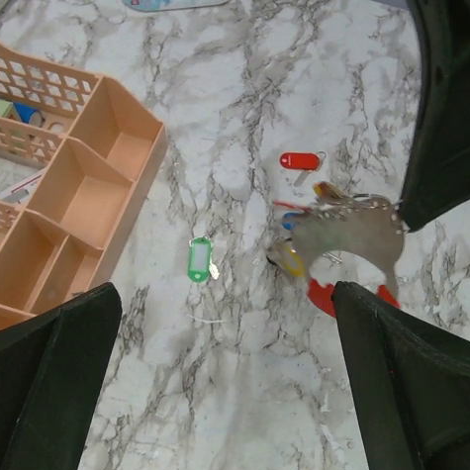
**Question:** To nudge the red clip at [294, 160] with the gripper, which way should the gripper head, left or right, from the camera's view?
**Answer:** right

**Question:** If this image were spun half a turn, would the gripper appear right of the red clip?
**Answer:** yes

